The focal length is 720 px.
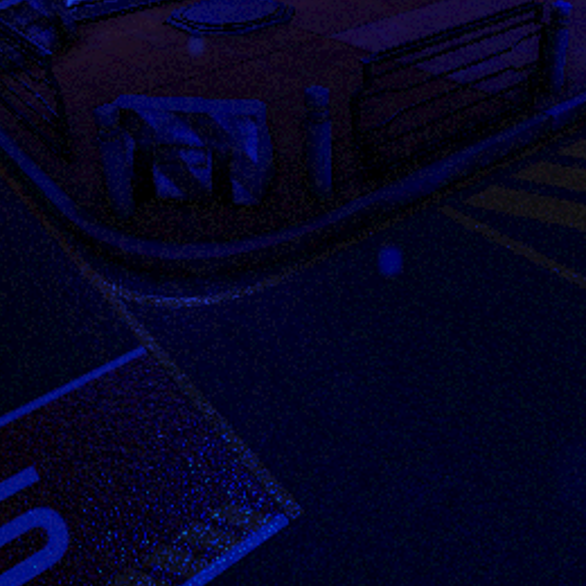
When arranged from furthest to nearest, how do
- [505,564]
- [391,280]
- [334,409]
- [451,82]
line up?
[451,82] → [391,280] → [334,409] → [505,564]

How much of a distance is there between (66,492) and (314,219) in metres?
3.01

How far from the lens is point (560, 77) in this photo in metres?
8.20

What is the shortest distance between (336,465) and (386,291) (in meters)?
1.70

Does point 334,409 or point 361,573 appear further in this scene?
point 334,409

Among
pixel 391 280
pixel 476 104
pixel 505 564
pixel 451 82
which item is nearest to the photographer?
pixel 505 564

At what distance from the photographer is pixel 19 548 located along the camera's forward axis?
14.4 ft

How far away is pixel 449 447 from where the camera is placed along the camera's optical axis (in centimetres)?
477

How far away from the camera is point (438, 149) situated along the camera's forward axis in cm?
736

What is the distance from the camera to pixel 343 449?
480 centimetres

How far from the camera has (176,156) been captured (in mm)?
6646

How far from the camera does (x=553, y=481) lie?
455cm

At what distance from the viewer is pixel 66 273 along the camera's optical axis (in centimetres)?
637

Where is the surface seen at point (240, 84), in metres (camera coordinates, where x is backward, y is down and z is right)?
(-9.06, -2.76, -0.70)

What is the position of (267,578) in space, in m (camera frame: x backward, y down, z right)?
(-4.20, 1.42, -0.14)

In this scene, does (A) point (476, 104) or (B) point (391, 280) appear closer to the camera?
(B) point (391, 280)

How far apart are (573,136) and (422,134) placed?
171 centimetres

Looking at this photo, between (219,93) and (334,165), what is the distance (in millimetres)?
2464

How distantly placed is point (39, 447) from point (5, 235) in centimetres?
273

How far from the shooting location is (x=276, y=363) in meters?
5.40

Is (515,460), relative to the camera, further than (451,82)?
No

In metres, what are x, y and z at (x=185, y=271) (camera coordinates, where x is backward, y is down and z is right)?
(-6.20, -0.23, -0.91)

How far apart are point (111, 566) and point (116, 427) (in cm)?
96
